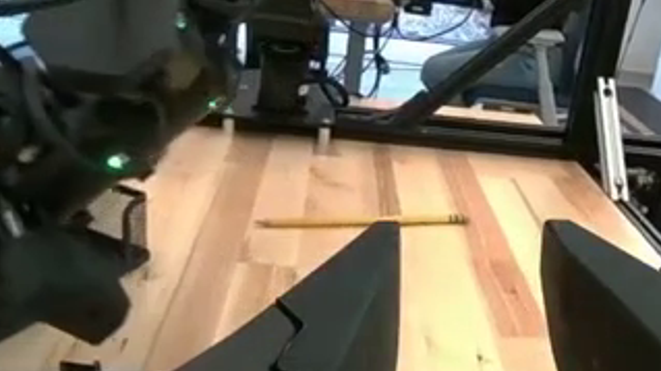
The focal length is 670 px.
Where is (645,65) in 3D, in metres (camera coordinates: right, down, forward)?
(2.248, -0.853, 4.503)

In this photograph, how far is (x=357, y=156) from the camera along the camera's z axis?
0.741 metres

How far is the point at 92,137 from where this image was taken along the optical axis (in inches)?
13.56

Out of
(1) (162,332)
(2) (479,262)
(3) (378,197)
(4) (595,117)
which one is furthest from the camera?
(4) (595,117)

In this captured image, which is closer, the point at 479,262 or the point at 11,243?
the point at 11,243

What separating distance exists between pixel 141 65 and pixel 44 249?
9.8 cm

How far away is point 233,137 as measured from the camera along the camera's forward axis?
2.488 ft

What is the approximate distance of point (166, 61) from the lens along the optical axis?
0.302 meters

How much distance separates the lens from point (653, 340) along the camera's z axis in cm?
6.5

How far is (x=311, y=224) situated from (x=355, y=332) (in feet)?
1.675

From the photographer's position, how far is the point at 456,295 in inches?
19.54

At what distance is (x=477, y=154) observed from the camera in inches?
30.99

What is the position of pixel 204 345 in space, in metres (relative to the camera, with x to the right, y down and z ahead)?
(-0.074, 0.095, 0.424)

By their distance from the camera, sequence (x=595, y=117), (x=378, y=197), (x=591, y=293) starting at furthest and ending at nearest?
(x=595, y=117), (x=378, y=197), (x=591, y=293)

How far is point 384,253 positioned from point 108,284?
0.281 m

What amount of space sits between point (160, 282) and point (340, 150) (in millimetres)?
320

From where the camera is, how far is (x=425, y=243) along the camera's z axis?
1.857 feet

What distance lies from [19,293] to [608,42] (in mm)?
657

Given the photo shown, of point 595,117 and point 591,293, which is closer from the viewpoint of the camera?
point 591,293

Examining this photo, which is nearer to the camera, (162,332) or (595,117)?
(162,332)

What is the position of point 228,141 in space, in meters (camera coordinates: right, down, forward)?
(-0.107, -0.048, 0.743)

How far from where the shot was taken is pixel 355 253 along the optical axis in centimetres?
9.2

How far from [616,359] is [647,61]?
16.495ft
